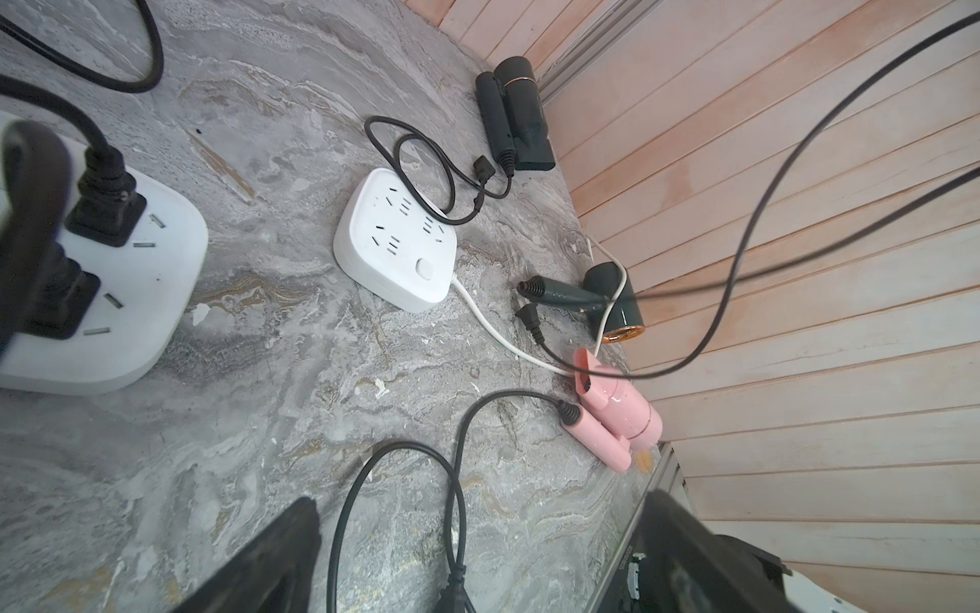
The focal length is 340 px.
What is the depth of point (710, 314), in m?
0.610
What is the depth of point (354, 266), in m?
0.249
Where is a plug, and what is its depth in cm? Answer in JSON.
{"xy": [110, 207], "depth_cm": 13.9}
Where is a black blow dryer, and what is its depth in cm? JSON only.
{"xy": [508, 98], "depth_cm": 49.8}
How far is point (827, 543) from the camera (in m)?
0.555
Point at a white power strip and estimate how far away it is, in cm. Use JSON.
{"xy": [393, 245], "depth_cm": 26.5}
